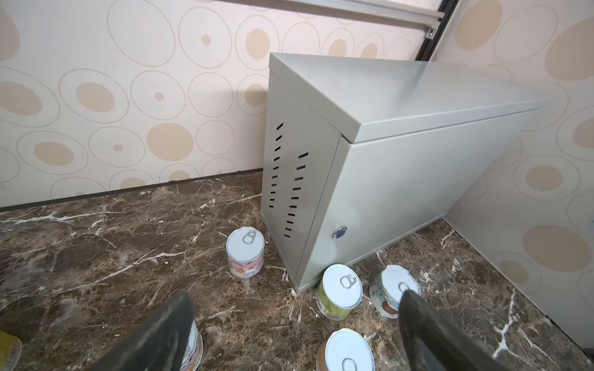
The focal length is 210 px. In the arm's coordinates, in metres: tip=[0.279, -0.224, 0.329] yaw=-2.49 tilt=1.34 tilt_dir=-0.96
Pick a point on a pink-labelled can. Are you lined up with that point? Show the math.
Pink-labelled can: pixel (246, 242)
Where the gripper would land if lowered vertically: below the picture
Error right in the picture ≈ -0.046 m
Error up in the picture ≈ 0.209 m
Picture right, in the arm's axes = (cos(yaw), sin(yaw)) = (cos(-2.49), sin(-2.49)) = (-0.795, -0.606)
Picture up, in the arm's axes = (-sin(yaw), cos(yaw)) = (0.606, -0.795)
Move = error right * picture right + error up * picture up = -0.046 * (-0.795, -0.606) + 0.209 * (0.606, -0.795) = (0.163, -0.138) m
Goal = tip + move = (0.279, -0.224) + (0.163, -0.138) = (0.442, -0.362) m
Length of the move = sqrt(0.163^2 + (-0.138)^2) = 0.214 m
Lined up (within 0.02 m)? 0.214 >= 0.02, so no
